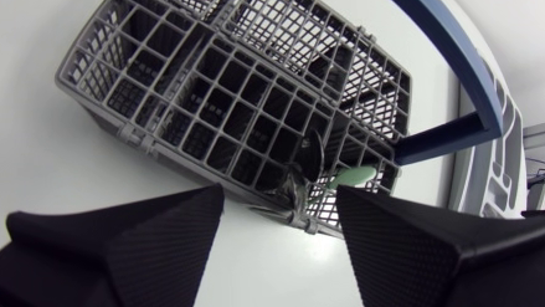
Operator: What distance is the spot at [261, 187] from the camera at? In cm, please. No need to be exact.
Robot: 16 cm
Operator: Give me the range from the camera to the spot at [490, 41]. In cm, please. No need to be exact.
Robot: 63 cm
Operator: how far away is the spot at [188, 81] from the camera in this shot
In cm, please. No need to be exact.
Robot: 14 cm
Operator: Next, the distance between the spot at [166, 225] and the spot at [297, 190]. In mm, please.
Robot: 94 mm
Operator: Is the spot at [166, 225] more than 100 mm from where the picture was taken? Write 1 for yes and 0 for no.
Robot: 0
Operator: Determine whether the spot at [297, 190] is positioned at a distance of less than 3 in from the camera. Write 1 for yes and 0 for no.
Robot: 0
